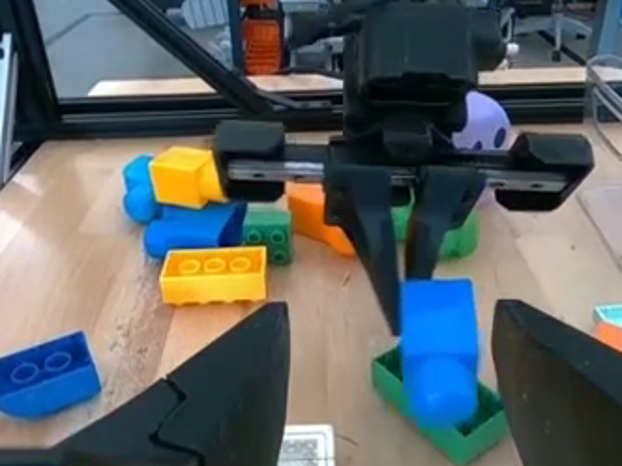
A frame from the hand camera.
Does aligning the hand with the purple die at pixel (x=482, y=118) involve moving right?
Yes.
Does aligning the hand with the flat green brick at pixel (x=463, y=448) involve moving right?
Yes.
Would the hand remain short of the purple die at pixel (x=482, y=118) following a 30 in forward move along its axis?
No.
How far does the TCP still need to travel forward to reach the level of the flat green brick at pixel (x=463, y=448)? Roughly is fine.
12 cm.
